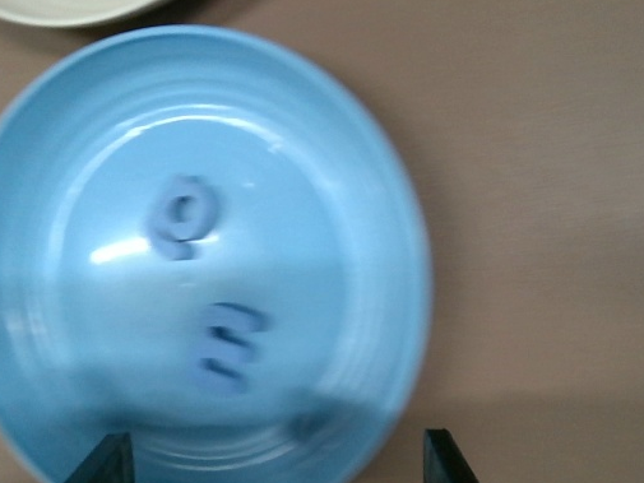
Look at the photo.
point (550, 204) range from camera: 18.3 cm
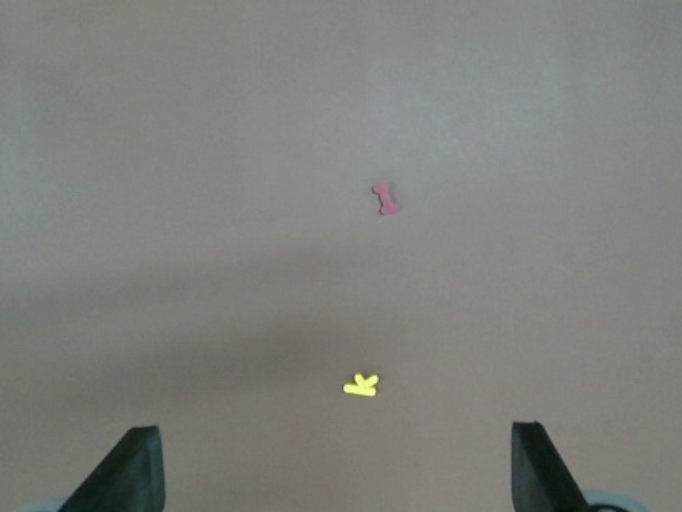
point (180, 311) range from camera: 62.6 cm
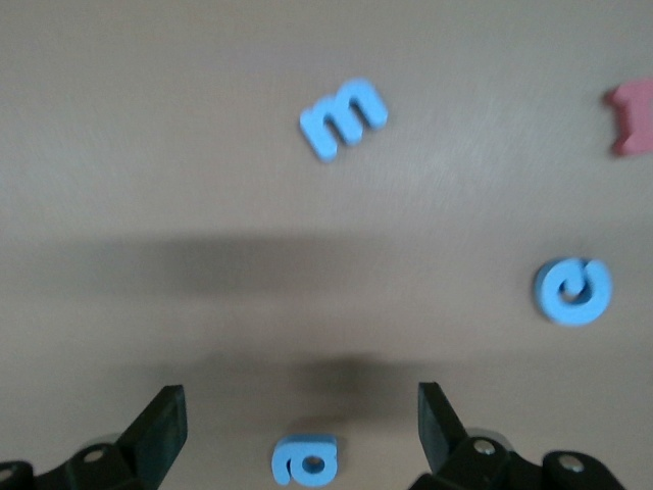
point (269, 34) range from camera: 18.5 cm
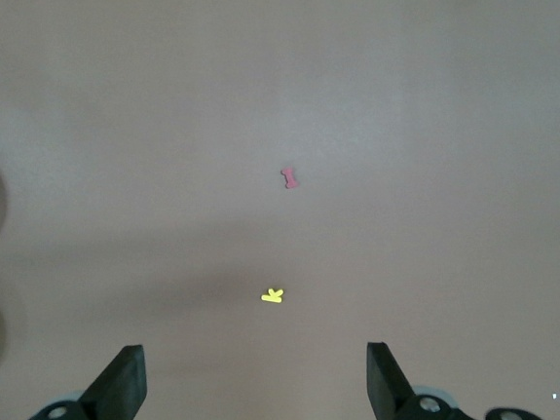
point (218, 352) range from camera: 63.1 cm
